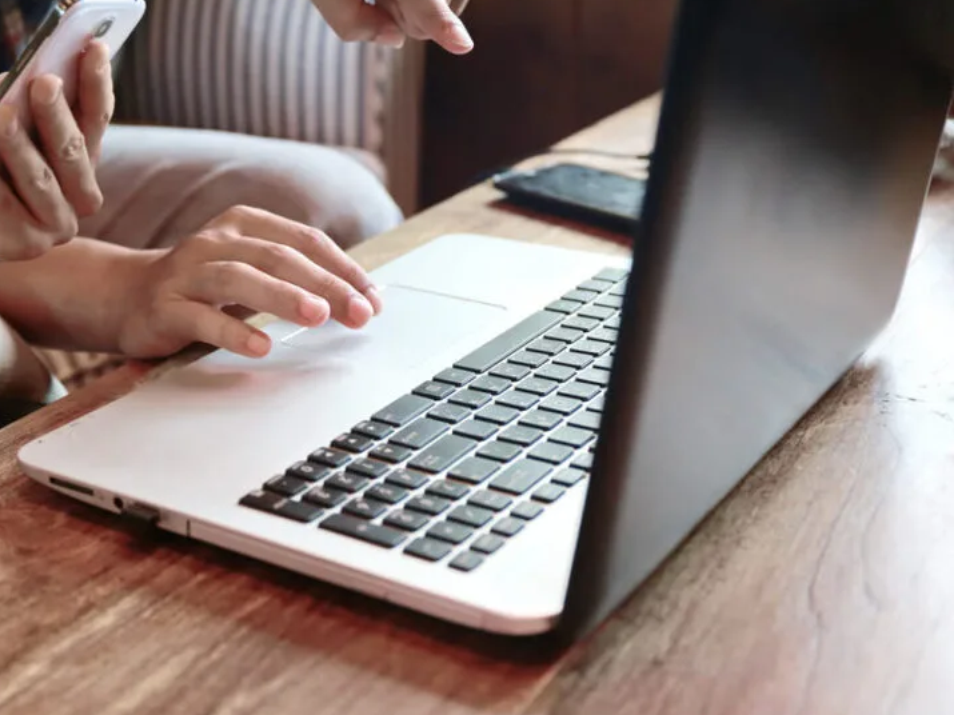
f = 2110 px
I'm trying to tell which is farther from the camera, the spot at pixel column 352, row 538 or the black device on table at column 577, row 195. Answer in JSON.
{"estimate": "black device on table at column 577, row 195"}
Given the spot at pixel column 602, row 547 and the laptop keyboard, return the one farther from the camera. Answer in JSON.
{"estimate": "laptop keyboard"}
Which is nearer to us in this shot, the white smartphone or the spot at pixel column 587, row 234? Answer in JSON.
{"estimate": "white smartphone"}
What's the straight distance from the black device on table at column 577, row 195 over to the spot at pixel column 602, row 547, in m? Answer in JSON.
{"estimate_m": 0.589}
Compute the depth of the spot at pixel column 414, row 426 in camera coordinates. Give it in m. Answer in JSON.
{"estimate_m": 1.053}
